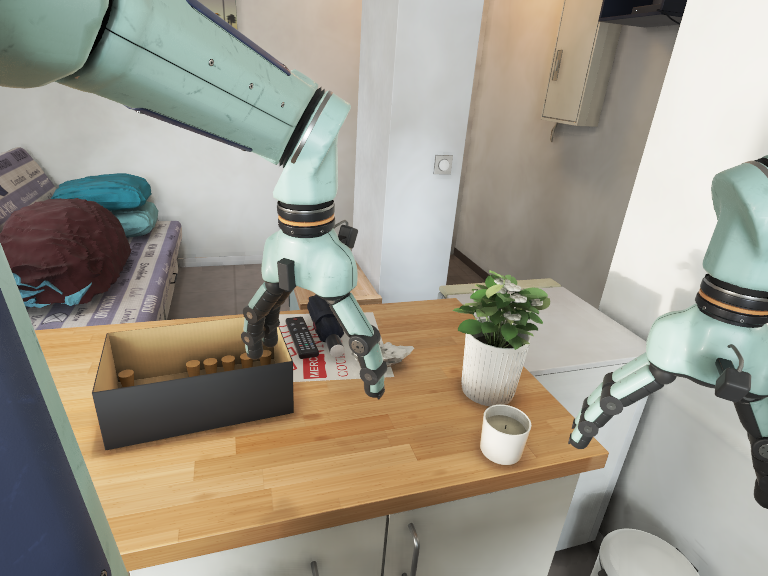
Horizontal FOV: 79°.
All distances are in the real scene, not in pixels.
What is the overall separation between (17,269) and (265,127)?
233.3cm

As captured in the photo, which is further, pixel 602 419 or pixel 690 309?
pixel 602 419

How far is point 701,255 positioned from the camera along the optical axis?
1228 mm

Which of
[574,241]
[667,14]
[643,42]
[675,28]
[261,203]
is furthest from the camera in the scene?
[261,203]

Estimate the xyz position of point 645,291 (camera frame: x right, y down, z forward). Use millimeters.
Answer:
(790, 11, 1405)

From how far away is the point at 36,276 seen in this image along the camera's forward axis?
6.841ft

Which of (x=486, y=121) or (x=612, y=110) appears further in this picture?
(x=486, y=121)

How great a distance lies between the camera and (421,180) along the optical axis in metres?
2.14

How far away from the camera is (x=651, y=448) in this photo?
1.42 meters

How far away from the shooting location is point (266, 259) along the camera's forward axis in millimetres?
511

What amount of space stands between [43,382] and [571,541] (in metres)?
1.85

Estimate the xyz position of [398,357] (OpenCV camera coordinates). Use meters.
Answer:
(0.032, 0.151, 1.011)

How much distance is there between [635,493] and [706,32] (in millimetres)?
1343

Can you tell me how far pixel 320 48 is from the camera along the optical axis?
3.35 m

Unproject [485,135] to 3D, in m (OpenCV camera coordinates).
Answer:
(0.815, -1.225, 3.738)

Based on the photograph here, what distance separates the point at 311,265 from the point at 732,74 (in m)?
1.22

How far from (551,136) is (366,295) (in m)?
1.65

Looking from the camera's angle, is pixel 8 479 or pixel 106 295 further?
pixel 106 295

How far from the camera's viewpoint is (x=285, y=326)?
1170mm

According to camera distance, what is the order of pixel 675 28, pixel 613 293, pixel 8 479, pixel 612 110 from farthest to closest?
pixel 612 110 > pixel 675 28 > pixel 613 293 > pixel 8 479

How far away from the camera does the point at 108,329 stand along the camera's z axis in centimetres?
110.2

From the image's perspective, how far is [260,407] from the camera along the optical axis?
2.766 feet

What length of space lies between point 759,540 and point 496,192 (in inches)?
112.15
